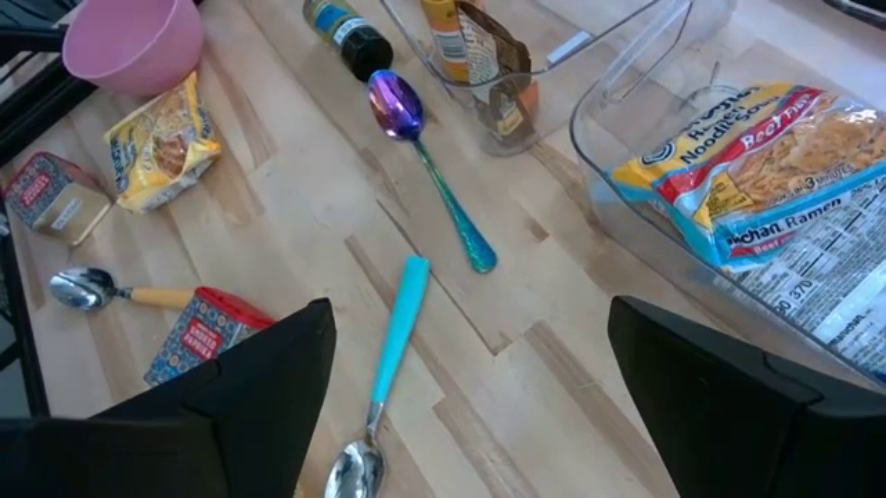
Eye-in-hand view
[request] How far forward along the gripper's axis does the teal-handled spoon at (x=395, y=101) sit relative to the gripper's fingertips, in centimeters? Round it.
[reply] roughly 31 centimeters
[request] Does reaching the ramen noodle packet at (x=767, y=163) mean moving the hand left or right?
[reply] right
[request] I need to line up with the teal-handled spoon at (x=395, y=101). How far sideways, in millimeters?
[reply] 50 millimeters to the left
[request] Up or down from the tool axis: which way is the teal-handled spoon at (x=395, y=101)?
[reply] up
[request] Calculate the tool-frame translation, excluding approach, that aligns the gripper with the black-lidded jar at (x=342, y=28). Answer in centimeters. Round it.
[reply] 10 centimeters to the left, 10 centimeters up
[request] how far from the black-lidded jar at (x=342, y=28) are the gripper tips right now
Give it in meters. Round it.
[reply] roughly 0.38 meters
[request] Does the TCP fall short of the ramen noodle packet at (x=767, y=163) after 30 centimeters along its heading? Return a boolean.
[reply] false
